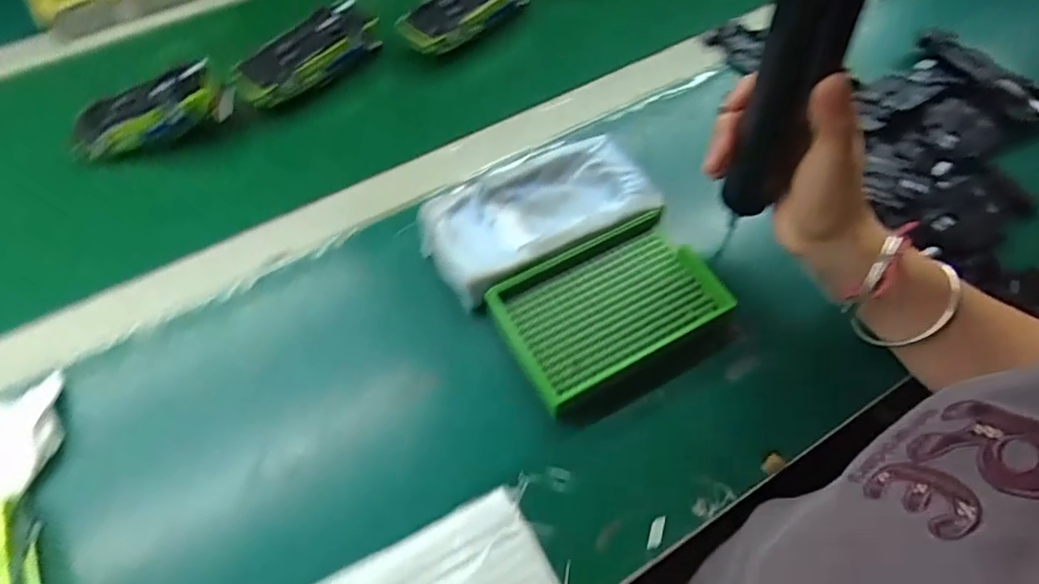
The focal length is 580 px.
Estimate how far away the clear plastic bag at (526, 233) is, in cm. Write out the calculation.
Edges: (435, 268), (631, 159)
Physical size ≈ 16.3 cm
Size in pixels = sqrt((631 - 435)^2 + (268 - 159)^2) = 224 px
Distance from the camera = focal length * physical size / size in pixels = 580 * 16.3 / 224 = 42.2 cm
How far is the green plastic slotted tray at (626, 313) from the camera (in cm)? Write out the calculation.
Edges: (517, 362), (696, 254)
Physical size ≈ 14.0 cm
Size in pixels = sqrt((696 - 517)^2 + (362 - 254)^2) = 209 px
Distance from the camera = focal length * physical size / size in pixels = 580 * 14.0 / 209 = 38.9 cm
